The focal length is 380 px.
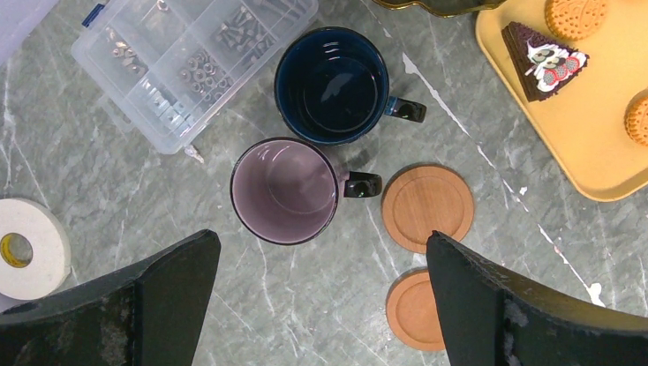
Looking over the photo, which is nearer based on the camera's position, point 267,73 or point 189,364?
point 189,364

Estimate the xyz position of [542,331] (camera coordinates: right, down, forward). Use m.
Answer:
(0.038, 0.026, 0.064)

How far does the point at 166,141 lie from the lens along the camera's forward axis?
0.37 meters

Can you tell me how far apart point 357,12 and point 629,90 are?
0.848 feet

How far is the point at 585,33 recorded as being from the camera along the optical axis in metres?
0.33

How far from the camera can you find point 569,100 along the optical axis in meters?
0.34

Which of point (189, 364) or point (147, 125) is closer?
point (189, 364)

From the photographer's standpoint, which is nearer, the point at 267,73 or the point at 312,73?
the point at 312,73

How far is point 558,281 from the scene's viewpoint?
1.221 feet

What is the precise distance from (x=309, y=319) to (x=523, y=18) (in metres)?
0.37

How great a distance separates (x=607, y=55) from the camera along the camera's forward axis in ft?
1.10

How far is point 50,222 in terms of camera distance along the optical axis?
17.09 inches

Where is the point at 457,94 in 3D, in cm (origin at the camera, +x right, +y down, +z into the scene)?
(12.8, -8.4, 36.0)

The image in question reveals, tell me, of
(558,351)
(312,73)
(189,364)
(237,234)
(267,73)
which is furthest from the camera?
(237,234)

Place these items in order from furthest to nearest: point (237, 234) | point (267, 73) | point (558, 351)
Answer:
point (237, 234) > point (267, 73) > point (558, 351)

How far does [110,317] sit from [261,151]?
25.1 cm

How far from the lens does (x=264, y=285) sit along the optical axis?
0.42 m

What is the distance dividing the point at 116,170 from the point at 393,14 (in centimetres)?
33.3

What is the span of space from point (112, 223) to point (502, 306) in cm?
44.9

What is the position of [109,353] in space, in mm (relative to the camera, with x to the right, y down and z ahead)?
(-45, 35, 79)

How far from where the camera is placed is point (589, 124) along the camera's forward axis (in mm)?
345

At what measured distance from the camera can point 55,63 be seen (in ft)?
1.36

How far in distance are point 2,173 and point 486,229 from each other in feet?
1.77
